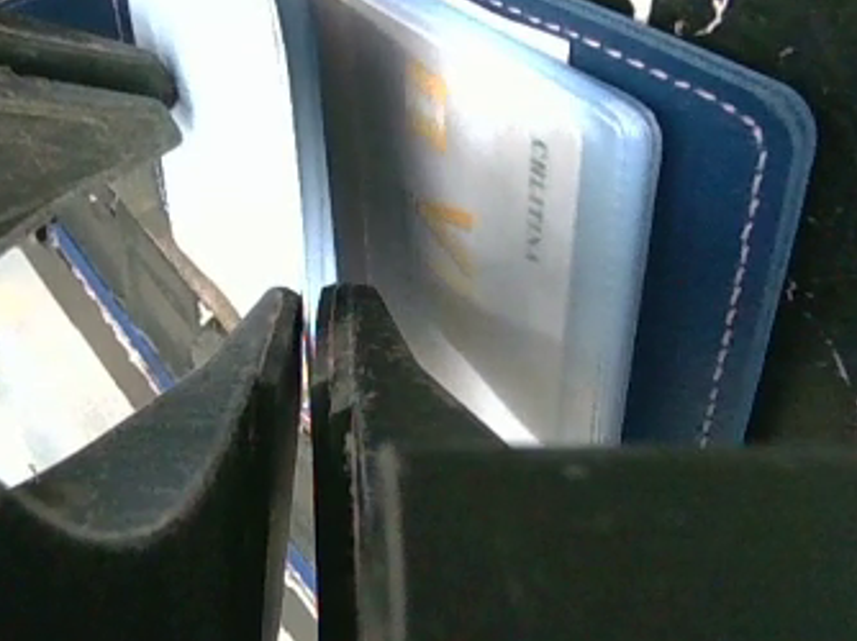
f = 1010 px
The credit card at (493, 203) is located 1.4 inches from the end effector's fingertips.
